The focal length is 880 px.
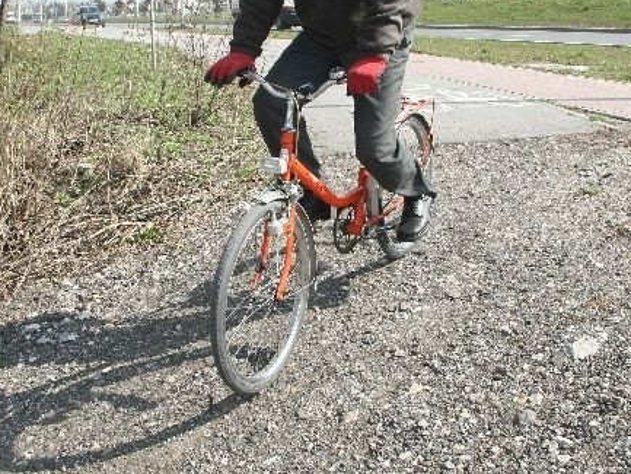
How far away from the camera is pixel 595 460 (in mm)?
2853

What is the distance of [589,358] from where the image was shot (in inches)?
139

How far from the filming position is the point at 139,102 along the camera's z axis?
337 inches

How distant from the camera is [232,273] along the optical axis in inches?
129

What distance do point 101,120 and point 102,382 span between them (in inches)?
127

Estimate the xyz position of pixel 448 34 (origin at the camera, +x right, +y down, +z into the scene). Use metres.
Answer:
(4.30, -6.58, 27.98)

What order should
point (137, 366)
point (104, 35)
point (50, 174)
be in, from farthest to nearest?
point (104, 35) > point (50, 174) > point (137, 366)

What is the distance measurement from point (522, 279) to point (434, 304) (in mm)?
533

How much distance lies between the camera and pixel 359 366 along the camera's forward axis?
3.65m

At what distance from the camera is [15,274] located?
4753 millimetres

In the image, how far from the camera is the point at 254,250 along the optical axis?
3.42 meters

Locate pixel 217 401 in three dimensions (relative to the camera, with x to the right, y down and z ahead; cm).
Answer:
(-37, 63, 347)

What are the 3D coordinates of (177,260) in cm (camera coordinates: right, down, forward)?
(-78, 13, 505)

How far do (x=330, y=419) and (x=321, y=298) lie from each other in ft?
3.81

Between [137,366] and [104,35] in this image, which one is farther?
[104,35]

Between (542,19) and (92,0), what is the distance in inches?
1066

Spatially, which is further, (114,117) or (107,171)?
(114,117)

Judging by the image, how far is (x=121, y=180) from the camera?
585cm

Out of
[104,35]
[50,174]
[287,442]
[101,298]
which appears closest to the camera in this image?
[287,442]

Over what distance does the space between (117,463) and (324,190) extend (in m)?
1.53

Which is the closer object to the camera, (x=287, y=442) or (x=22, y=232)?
(x=287, y=442)

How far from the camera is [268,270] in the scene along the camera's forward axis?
356cm

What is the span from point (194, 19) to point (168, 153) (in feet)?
9.85
